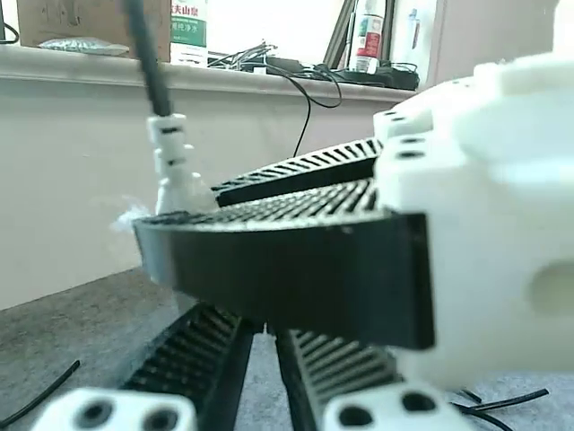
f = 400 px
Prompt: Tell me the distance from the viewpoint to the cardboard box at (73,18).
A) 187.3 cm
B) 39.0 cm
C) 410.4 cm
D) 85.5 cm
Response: B)

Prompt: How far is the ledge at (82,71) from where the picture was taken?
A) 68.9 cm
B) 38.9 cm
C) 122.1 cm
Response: B)

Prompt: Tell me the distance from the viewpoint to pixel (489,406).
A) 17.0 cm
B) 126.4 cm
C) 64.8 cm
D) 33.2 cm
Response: D)

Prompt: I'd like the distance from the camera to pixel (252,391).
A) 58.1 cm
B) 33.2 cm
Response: B)

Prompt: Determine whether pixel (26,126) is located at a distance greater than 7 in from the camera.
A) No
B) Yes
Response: B)

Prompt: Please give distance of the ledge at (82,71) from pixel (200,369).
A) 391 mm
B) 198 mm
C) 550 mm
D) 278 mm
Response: A)

